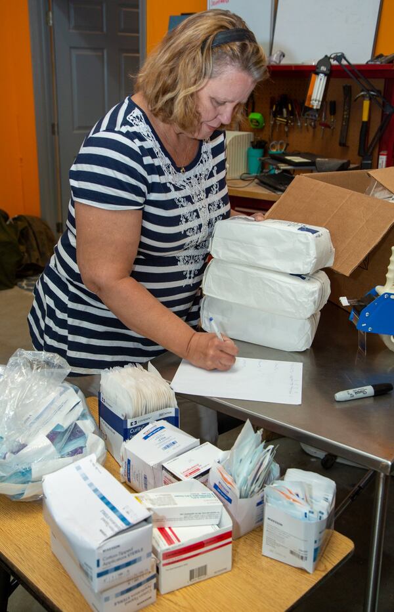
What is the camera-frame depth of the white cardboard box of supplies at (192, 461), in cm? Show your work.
Edge pixels: (162, 483), (223, 452)
Real size across the line of sight: about 10.9 cm
Size in pixels = sqrt((223 - 162)^2 + (483 - 452)^2) = 68 px
Focal length: about 600 px
Distance from the camera = focal length * real size / size in pixels = 600 * 10.9 / 68 = 96.2 cm
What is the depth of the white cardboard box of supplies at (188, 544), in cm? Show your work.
Edge pixels: (156, 562), (232, 534)
Real size across the line of sight: about 11.2 cm
Size in pixels = sqrt((232 - 156)^2 + (562 - 534)^2) = 81 px
Distance from the camera = focal length * real size / size in pixels = 600 * 11.2 / 81 = 83.0 cm
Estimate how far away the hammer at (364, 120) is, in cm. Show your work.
Edge pixels: (361, 91), (364, 156)
Real size across the line of sight: about 32.9 cm
Size in pixels = sqrt((364 - 361)^2 + (156 - 91)^2) = 65 px
Distance from the camera = focal length * real size / size in pixels = 600 * 32.9 / 65 = 303.7 cm
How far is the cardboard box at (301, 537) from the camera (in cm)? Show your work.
Edge pixels: (263, 521), (329, 537)
Real size across the line of sight: about 9.8 cm
Size in pixels = sqrt((329 - 263)^2 + (537 - 521)^2) = 68 px
Distance from the camera = focal length * real size / size in pixels = 600 * 9.8 / 68 = 86.5 cm
